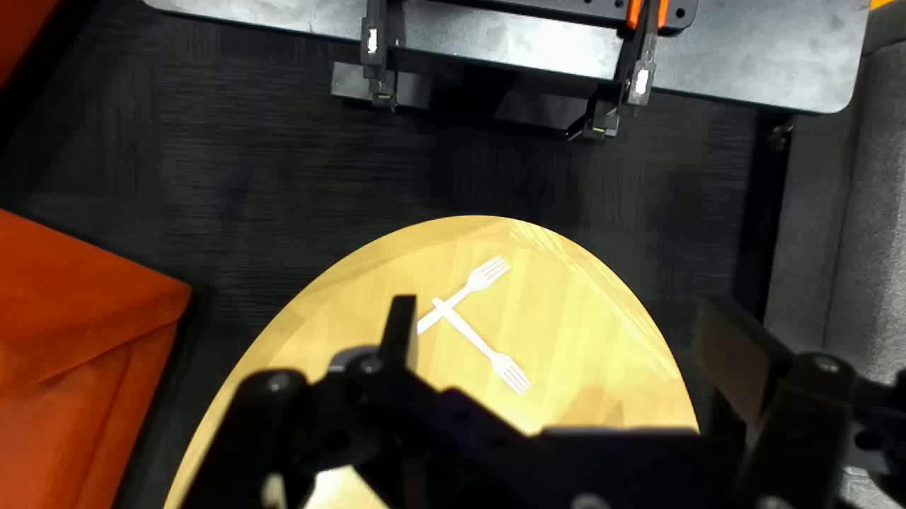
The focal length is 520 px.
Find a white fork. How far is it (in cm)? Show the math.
Pixel: (505, 366)
Edge pixels: (435, 297), (527, 389)
Size in the image = √((527 − 435)² + (389 − 297)²) = 130 px
Actual size ≈ 16.6 cm
Depth = focal length × actual size ÷ size in the image = 520 × 16.6 ÷ 130 = 66.4 cm
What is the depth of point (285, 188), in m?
1.158
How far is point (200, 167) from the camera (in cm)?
114.1
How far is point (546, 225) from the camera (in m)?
1.221
